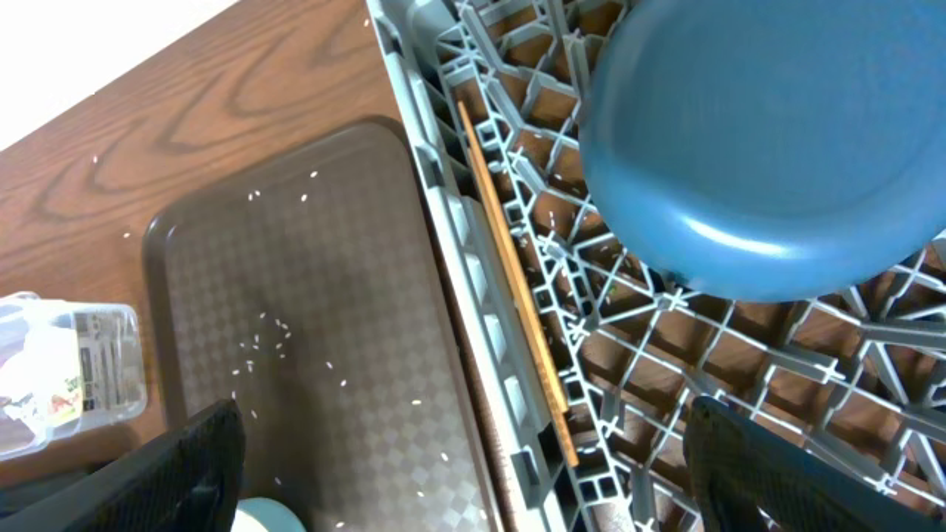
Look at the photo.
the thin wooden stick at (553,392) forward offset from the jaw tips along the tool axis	19 cm
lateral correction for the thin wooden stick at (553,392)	Right: 6 cm
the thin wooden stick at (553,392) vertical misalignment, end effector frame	Down: 14 cm
